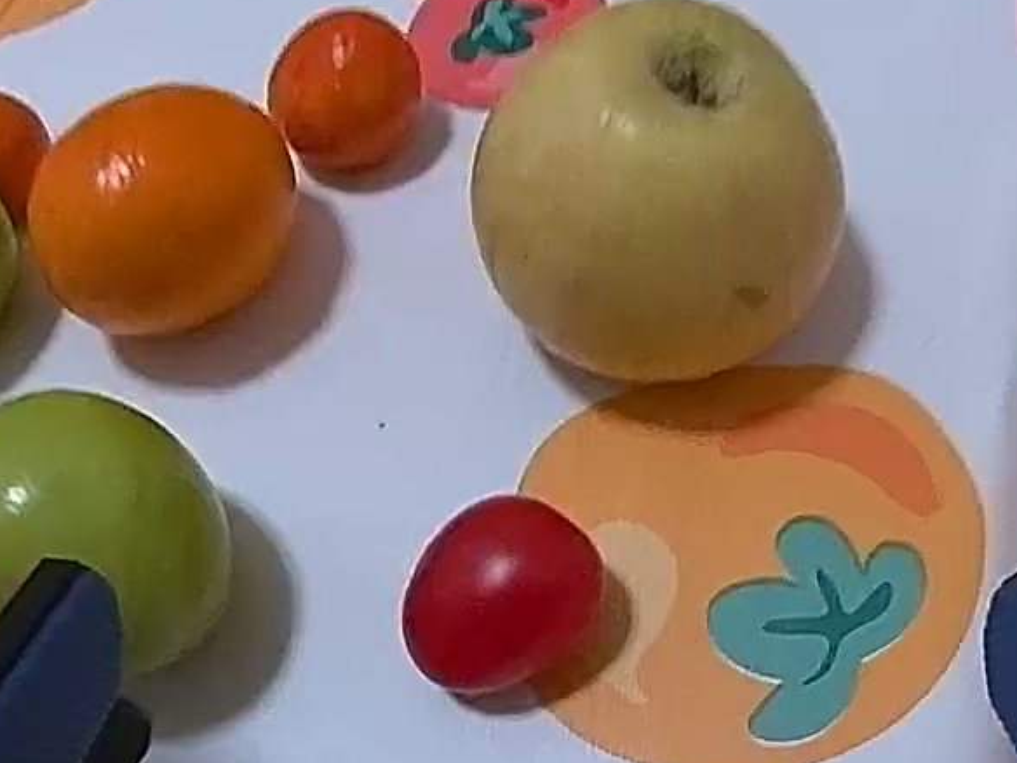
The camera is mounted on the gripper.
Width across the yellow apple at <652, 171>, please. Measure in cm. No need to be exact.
7
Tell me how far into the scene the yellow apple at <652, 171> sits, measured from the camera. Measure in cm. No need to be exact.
17
